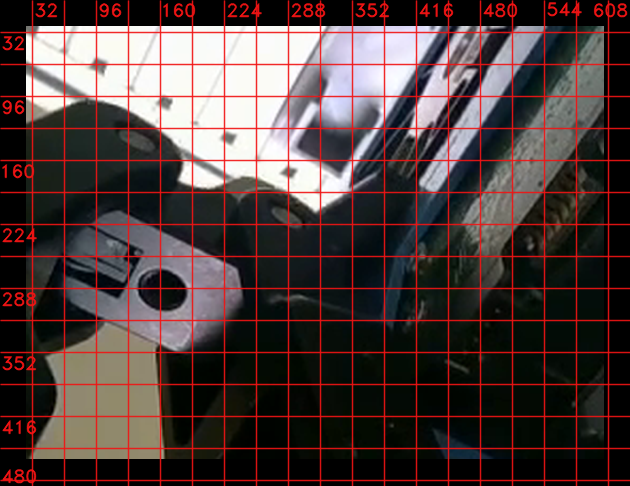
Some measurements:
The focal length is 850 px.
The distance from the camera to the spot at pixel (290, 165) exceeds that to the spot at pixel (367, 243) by 0.377 meters.
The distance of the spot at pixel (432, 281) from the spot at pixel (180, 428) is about 0.041 meters.
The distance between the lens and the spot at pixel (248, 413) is 0.094 meters.
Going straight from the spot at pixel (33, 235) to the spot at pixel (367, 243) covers 0.057 meters.
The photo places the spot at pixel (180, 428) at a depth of 0.107 meters.
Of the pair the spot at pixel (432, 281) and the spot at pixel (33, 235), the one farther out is the spot at pixel (432, 281).
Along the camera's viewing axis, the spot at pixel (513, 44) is 0.132 meters out.
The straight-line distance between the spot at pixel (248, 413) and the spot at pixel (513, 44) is 0.075 meters.
